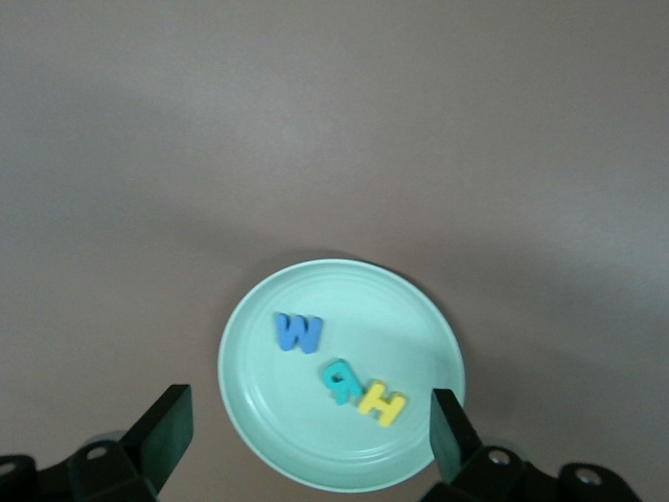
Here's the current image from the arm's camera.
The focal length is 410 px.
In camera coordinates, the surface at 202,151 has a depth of 34.1 cm.
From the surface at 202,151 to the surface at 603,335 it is 35.8 cm.
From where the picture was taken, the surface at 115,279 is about 37.3 cm away.
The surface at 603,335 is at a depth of 31.6 cm.
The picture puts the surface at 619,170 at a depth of 29.6 cm.
